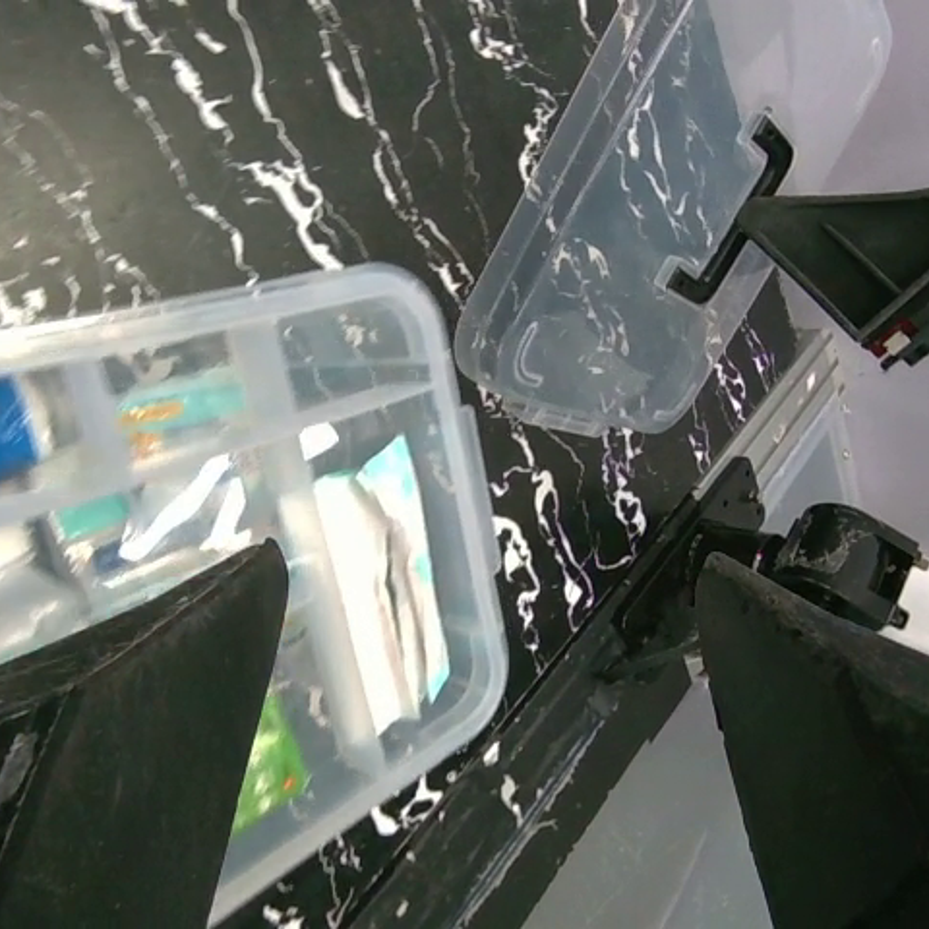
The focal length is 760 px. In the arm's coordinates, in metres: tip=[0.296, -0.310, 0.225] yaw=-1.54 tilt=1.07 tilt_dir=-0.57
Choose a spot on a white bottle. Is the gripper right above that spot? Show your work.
White bottle: pixel (8, 608)
Where the gripper would land: (248, 520)
Error right in the image ≈ -0.042 m
Error up in the image ≈ -0.035 m
Image right, in the arm's axes = (cos(yaw), sin(yaw)) = (cos(-1.54), sin(-1.54)) = (0.031, -1.000)
Image up, in the arm's axes = (-sin(yaw), cos(yaw)) = (1.000, 0.031)
Move = error right × image right + error up × image up = -0.042 × (0.031, -1.000) + (-0.035) × (1.000, 0.031) = (-0.036, 0.041) m
Goal = tip + move = (0.296, -0.310) + (-0.036, 0.041) = (0.260, -0.269) m
Distance to move = √((-0.036)² + 0.041²) = 0.055 m
Lined up (within 0.02 m)? 0.055 ≥ 0.02, so no
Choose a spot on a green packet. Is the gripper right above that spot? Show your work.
Green packet: pixel (279, 775)
Where the gripper would land: (248, 520)
Error right in the image ≈ 0.000 m
Error up in the image ≈ -0.071 m
Image right, in the arm's axes = (cos(yaw), sin(yaw)) = (cos(-1.54), sin(-1.54)) = (0.031, -1.000)
Image up, in the arm's axes = (-sin(yaw), cos(yaw)) = (1.000, 0.031)
Move = error right × image right + error up × image up = 0.000 × (0.031, -1.000) + (-0.071) × (1.000, 0.031) = (-0.071, -0.002) m
Goal = tip + move = (0.296, -0.310) + (-0.071, -0.002) = (0.225, -0.312) m
Distance to move = √((-0.071)² + (-0.002)²) = 0.071 m
Lined up (within 0.02 m)? 0.071 ≥ 0.02, so no
